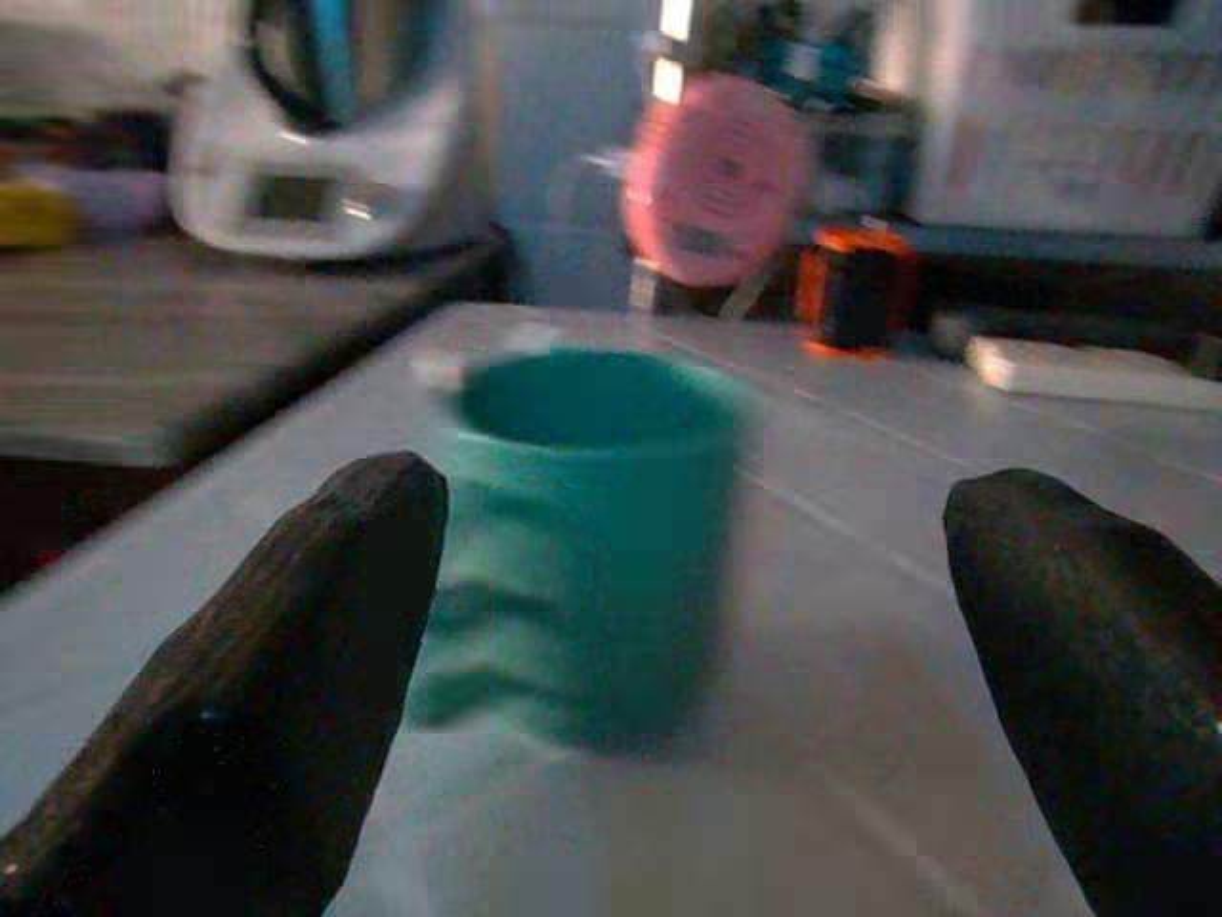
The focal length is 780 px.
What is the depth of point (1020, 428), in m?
0.442
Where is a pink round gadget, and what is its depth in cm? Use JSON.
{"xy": [718, 157], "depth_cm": 56.8}
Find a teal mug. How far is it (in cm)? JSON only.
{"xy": [587, 459], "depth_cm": 16.3}
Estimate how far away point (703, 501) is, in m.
0.177
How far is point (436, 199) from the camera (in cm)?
76.0
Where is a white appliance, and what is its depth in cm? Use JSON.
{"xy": [333, 144], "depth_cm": 76.8}
